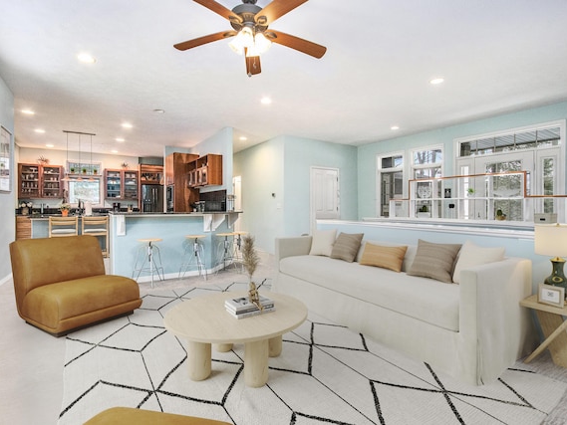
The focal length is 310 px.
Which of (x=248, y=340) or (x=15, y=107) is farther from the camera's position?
(x=15, y=107)

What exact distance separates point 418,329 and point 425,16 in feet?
8.52

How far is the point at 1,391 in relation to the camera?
76.4 inches

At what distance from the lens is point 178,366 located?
7.19 ft

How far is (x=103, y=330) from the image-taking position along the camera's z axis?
112 inches

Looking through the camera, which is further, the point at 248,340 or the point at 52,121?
the point at 52,121

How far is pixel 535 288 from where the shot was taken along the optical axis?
8.16 ft

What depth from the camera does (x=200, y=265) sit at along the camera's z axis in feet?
17.1

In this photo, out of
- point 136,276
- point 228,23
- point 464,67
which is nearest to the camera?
point 228,23

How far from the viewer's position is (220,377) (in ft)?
6.72

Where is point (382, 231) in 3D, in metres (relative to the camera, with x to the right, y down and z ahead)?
(1.22, 0.23, 3.79)

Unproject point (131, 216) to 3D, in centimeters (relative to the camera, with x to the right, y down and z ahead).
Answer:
(-224, 6, 464)

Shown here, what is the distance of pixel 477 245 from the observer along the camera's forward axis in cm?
281

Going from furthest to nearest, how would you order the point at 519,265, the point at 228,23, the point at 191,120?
the point at 191,120 → the point at 228,23 → the point at 519,265

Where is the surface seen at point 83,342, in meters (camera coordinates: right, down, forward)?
(-1.64, 1.07, 2.60)

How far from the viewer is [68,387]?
6.43 ft

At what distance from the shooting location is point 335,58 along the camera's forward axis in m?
3.39

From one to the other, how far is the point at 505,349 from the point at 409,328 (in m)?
0.62

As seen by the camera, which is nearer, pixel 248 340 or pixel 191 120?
pixel 248 340

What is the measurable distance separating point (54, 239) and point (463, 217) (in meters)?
6.56

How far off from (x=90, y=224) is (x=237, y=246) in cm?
336

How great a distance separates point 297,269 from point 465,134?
477cm

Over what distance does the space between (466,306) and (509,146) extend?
509 centimetres
